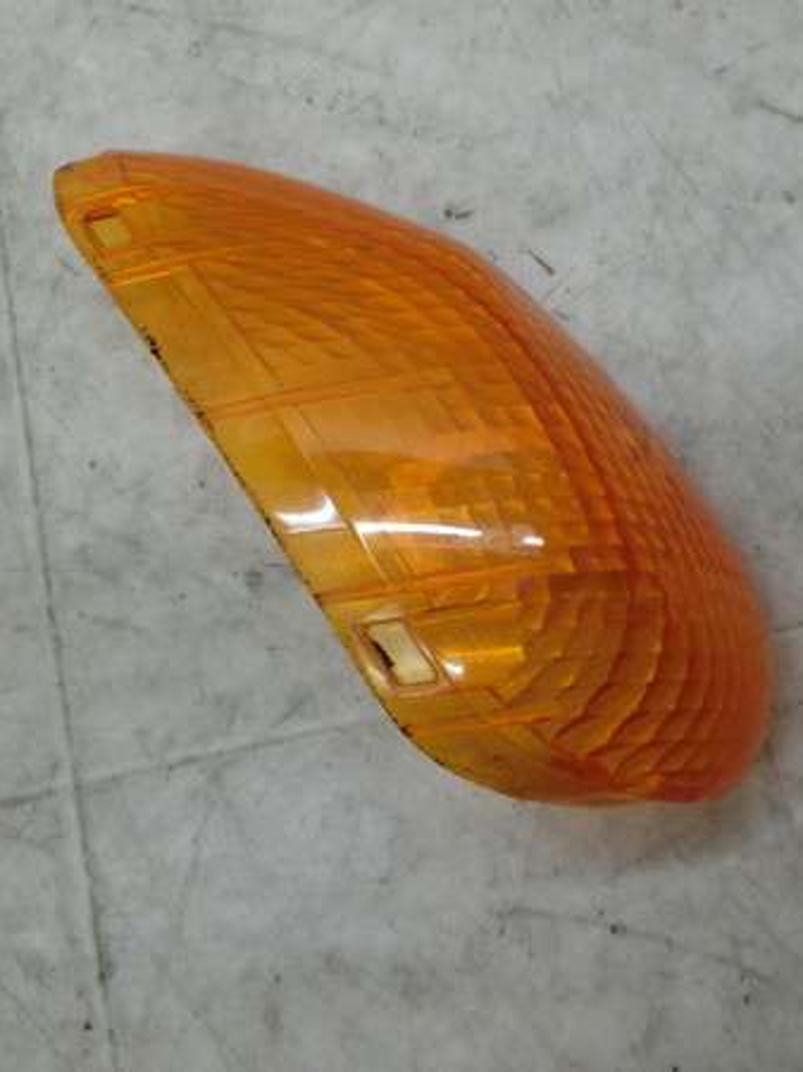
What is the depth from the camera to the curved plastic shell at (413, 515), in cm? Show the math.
Edge pixels: (251, 169), (678, 803)
Actual span parallel to the image plane ≈ 20.7 cm
Span in pixels = √((678 − 251)² + (803 − 169)²) = 764 px
Focal length ≈ 1030 px
Distance from the camera = focal length × actual span ÷ span in pixels = 1030 × 20.7 ÷ 764 = 27.9 cm
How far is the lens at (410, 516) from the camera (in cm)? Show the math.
Edge pixels: (243, 165), (671, 800)
Actual span parallel to the image plane ≈ 20.7 cm
Span in pixels = √((671 − 243)² + (800 − 165)²) = 766 px
Distance from the camera = focal length × actual span ÷ span in pixels = 1030 × 20.7 ÷ 766 = 27.8 cm
